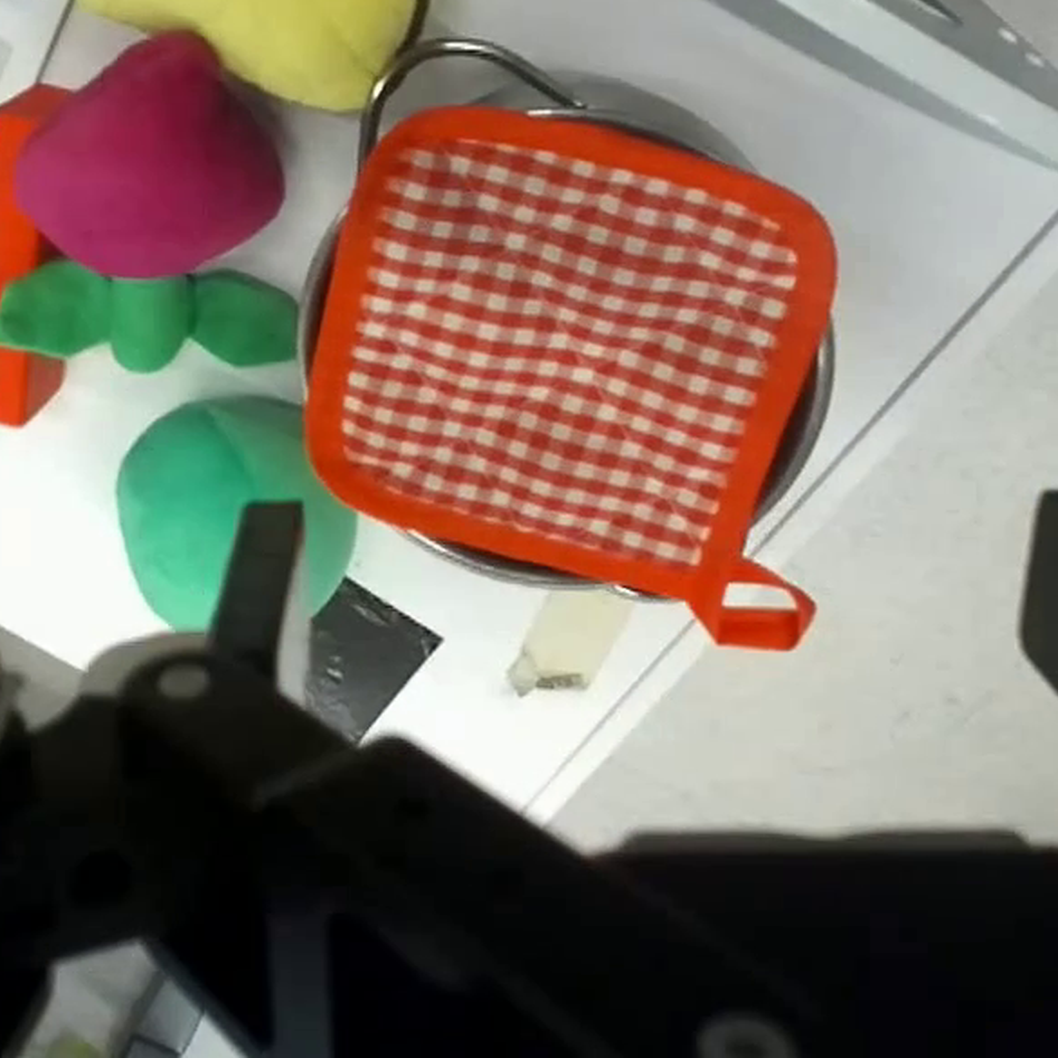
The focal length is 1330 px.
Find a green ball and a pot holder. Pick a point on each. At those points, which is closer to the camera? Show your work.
Green ball: pixel (203, 478), depth: about 34.5 cm
Pot holder: pixel (572, 344), depth: about 30.4 cm
Comparison: 30.4 < 34.5
Answer: pot holder
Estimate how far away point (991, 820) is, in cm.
152.6
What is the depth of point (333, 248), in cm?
30.0
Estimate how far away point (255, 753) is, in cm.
10.4
